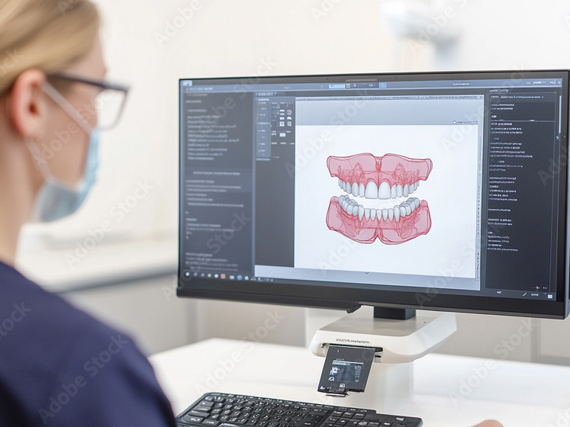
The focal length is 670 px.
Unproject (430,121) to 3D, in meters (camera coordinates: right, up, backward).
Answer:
(0.22, 0.14, -1.03)

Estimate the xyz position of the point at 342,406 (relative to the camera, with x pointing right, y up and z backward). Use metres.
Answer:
(0.09, -0.29, -1.02)

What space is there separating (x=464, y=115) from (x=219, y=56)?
1889 millimetres

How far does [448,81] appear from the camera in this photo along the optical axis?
40.0 inches

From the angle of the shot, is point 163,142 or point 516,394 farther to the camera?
point 163,142

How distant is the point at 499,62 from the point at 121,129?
147 cm

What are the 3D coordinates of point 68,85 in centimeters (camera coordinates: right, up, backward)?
(-22, 13, -67)

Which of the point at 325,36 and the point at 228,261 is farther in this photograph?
the point at 325,36

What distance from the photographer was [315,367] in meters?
1.29

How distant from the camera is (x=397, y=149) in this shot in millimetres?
1046

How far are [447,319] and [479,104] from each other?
38 centimetres

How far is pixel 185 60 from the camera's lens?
270 cm

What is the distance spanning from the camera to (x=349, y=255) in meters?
1.09

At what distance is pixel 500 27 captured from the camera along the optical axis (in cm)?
259

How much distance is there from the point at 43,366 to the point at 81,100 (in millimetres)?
293

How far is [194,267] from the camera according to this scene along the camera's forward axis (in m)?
1.17

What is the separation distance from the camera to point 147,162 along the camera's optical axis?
258 centimetres

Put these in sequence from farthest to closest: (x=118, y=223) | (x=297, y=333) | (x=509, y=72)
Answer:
(x=118, y=223)
(x=297, y=333)
(x=509, y=72)

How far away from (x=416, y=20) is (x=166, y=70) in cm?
98

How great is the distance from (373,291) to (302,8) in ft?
6.38

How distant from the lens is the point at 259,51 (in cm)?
277

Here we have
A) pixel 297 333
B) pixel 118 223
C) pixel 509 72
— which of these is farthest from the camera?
pixel 118 223

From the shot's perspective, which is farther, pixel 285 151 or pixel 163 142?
pixel 163 142
